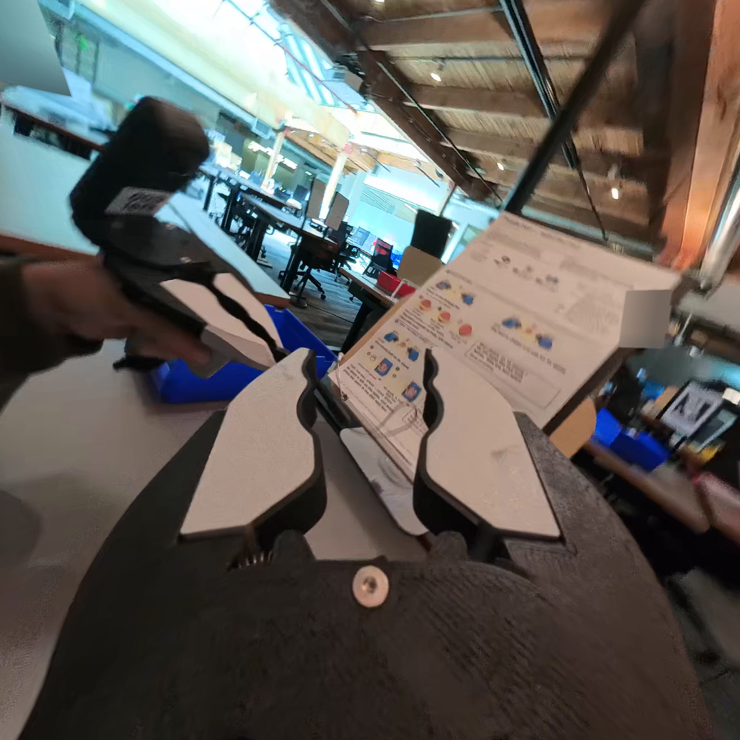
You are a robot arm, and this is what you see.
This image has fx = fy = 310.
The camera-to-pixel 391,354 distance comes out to 50.1 cm.
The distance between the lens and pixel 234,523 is 6.3 cm.
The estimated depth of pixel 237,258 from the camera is 113.0 cm.
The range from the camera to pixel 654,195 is 383.0 cm.
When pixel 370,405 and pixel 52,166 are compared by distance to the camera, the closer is pixel 370,405.
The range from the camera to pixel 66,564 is 25.4 cm.
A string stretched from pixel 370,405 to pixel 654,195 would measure 533.6 cm.
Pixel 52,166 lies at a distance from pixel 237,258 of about 68.5 cm.
